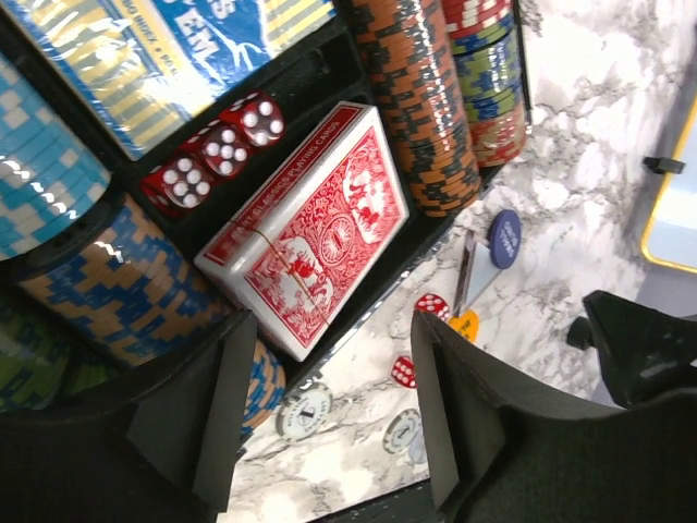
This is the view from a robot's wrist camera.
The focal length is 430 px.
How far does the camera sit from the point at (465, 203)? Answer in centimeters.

The depth is 21.9 cm.

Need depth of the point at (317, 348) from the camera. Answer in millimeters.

That's 199 mm.

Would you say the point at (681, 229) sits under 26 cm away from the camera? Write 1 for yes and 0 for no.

0

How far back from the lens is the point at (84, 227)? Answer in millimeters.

About 114 mm.

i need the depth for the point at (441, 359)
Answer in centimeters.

The point at (441, 359) sits about 10.3 cm away.

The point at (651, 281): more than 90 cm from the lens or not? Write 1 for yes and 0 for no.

0

